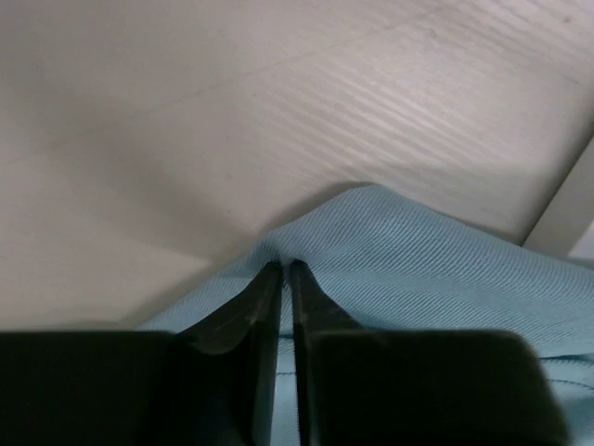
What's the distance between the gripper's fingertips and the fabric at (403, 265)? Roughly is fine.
~47 millimetres
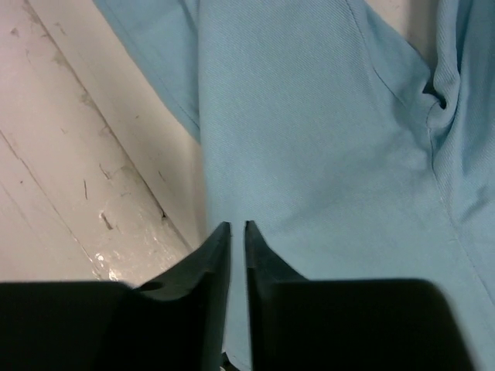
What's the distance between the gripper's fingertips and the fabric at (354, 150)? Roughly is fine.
~140 millimetres
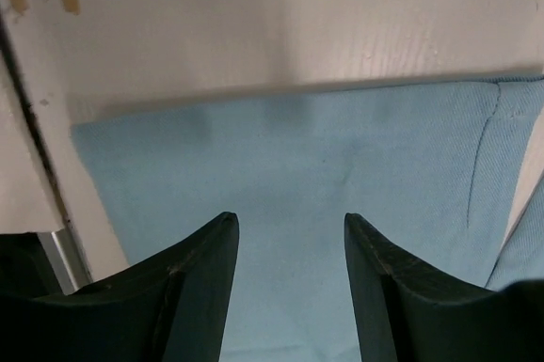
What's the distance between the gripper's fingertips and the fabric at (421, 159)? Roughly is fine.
~83 millimetres
